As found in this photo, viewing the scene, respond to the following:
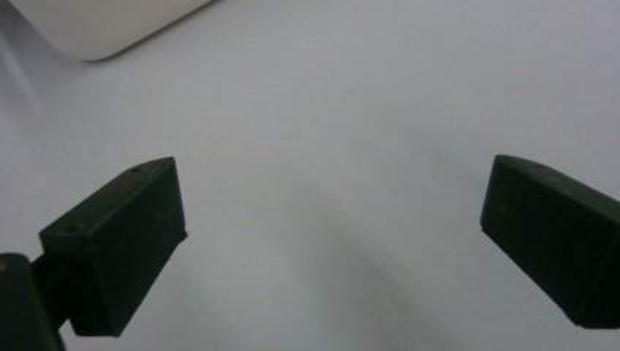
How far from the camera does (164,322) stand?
154 millimetres

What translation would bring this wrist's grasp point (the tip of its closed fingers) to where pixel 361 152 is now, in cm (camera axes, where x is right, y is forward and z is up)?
(2.3, 8.3, 2.0)

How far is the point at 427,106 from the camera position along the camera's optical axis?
211 mm

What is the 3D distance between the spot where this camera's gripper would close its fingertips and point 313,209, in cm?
6.7

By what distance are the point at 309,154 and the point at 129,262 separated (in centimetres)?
13.8

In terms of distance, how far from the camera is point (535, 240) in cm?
7.7

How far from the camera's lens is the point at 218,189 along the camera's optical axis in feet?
0.62

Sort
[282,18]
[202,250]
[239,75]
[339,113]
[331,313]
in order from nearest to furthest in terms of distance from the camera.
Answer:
[331,313] < [202,250] < [339,113] < [239,75] < [282,18]

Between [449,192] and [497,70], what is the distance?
109 millimetres

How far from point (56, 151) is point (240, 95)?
13.0cm

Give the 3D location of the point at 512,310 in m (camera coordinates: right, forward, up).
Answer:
(0.093, 0.145, -0.062)

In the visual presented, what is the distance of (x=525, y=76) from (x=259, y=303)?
227 millimetres

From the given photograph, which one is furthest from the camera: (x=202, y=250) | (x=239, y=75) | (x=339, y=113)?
(x=239, y=75)

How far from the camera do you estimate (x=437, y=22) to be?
25.4 centimetres

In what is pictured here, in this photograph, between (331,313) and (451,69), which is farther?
(451,69)

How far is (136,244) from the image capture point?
0.235 feet

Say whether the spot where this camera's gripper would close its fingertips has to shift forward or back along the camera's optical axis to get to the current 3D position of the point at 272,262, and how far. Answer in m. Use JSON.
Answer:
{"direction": "forward", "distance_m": 0.053}

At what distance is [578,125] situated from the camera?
0.20 metres

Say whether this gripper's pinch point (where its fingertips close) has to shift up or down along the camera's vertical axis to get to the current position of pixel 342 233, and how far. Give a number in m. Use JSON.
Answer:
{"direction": "down", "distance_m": 0.024}

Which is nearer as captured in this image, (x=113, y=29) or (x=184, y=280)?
(x=184, y=280)

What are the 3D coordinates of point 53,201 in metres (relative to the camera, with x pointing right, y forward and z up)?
(-0.158, 0.195, -0.016)

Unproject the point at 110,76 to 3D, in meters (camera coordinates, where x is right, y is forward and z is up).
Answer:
(-0.158, 0.250, 0.078)

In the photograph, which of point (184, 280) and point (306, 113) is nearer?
point (184, 280)

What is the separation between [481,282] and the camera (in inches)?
5.99

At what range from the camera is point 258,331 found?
14.9cm

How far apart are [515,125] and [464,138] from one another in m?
0.04

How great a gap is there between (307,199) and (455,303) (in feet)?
0.29
